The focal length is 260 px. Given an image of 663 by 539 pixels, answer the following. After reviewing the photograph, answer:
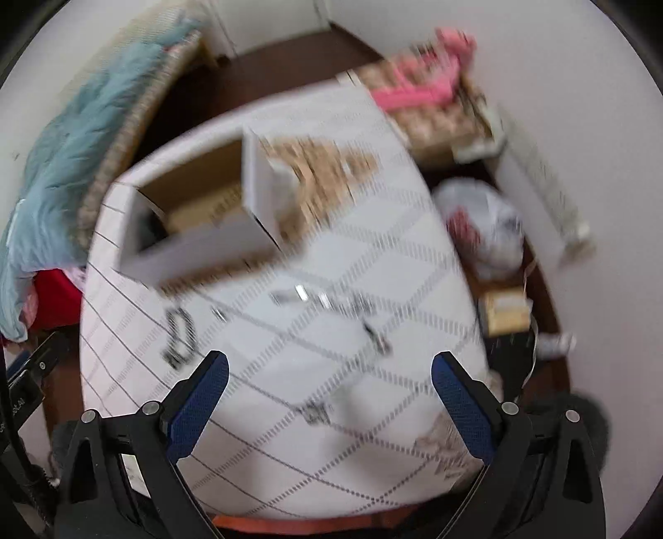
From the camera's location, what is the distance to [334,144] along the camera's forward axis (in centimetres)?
28.6

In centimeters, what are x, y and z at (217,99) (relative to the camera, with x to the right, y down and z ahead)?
(-70.5, -114.9, 119.2)

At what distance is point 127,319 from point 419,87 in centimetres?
91.8

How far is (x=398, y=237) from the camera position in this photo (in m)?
0.23

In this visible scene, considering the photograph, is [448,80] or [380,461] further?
[448,80]

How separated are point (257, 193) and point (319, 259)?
0.276ft

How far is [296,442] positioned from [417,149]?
0.65 meters

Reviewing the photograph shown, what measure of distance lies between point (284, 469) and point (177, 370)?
0.15 m

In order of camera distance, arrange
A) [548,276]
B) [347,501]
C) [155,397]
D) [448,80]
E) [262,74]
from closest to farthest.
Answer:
[347,501] < [155,397] < [448,80] < [548,276] < [262,74]

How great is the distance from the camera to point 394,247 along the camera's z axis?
23.3 centimetres

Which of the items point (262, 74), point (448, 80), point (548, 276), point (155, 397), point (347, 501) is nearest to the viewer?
point (347, 501)

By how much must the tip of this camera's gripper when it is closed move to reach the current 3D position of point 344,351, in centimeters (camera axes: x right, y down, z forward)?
(1.2, 2.3, 8.3)

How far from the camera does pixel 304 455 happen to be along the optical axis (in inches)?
7.41

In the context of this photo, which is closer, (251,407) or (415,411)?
(415,411)

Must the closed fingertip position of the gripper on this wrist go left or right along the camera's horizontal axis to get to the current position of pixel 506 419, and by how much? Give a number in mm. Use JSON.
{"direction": "right", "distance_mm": 55}

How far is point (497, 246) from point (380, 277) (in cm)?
44.6

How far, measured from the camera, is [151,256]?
199 mm

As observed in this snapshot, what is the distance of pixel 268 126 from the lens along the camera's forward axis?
1.056 feet

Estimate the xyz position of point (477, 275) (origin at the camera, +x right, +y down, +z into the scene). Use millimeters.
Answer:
(400, -17, 607)

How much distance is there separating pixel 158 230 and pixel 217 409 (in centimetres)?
21.2

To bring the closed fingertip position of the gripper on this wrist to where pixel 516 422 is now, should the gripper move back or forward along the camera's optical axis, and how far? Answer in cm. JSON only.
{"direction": "back", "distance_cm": 7.4}

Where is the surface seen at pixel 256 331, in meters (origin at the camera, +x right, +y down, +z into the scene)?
(-0.069, 0.047, 0.230)

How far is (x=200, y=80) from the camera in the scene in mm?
1411

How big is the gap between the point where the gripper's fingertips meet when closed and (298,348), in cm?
9.7

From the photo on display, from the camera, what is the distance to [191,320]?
0.24 metres

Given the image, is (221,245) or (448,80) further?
(448,80)

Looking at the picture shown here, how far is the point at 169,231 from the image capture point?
0.29 meters
